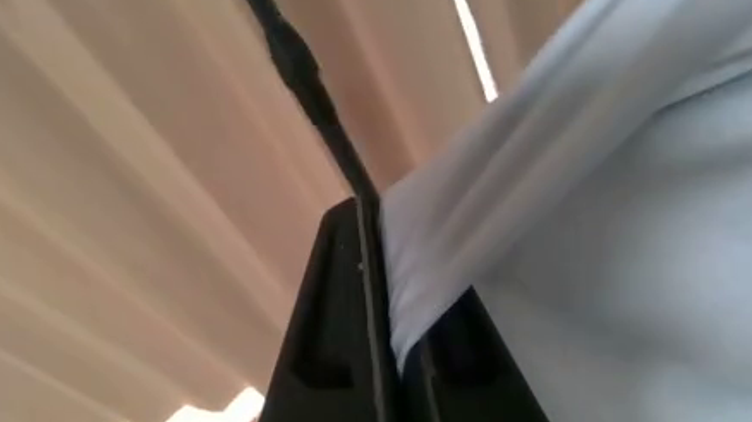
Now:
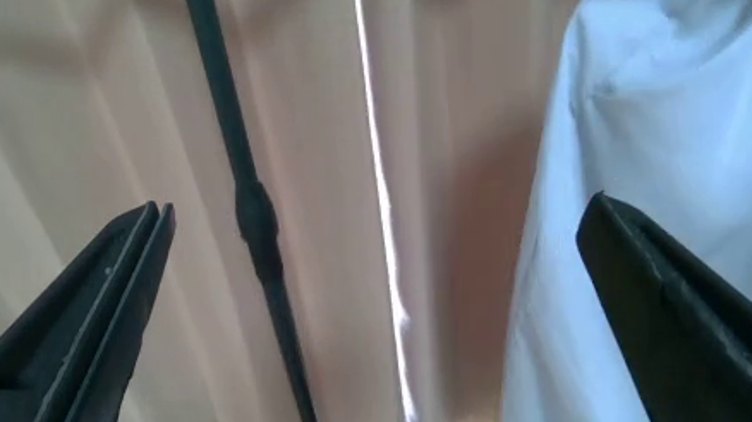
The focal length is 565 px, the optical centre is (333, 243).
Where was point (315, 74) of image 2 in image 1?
out of view
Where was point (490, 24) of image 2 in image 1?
out of view
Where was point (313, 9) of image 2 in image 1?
out of view
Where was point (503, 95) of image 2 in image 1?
out of view
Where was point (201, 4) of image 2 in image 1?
out of view
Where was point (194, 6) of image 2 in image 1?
out of view
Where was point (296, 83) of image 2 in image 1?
out of view
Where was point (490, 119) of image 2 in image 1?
out of view
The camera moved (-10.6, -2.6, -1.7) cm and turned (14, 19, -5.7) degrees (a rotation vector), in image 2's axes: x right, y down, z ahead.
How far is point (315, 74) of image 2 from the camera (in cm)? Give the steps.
Match in image 1: out of view, so can't triangulate
Depth by eye ≈ 62.4 cm
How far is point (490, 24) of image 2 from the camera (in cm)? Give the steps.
Match in image 1: out of view, so can't triangulate
Depth by eye ≈ 63.6 cm
